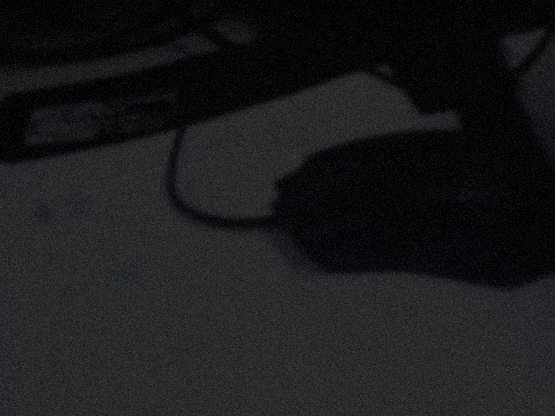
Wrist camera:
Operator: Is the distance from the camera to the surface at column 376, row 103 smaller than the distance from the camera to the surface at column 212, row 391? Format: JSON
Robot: {"estimate": false}
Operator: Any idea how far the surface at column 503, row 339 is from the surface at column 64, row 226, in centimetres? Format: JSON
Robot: {"estimate_cm": 18.2}
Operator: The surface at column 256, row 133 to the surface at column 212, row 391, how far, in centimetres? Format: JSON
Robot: {"estimate_cm": 16.5}
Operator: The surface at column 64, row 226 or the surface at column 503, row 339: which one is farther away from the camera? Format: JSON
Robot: {"estimate": "surface at column 64, row 226"}
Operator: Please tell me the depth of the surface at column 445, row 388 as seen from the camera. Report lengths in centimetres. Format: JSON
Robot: {"estimate_cm": 30.5}
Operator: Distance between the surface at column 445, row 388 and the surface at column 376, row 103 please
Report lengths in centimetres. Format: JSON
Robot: {"estimate_cm": 18.6}
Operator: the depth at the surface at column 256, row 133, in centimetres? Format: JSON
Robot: {"estimate_cm": 44.3}
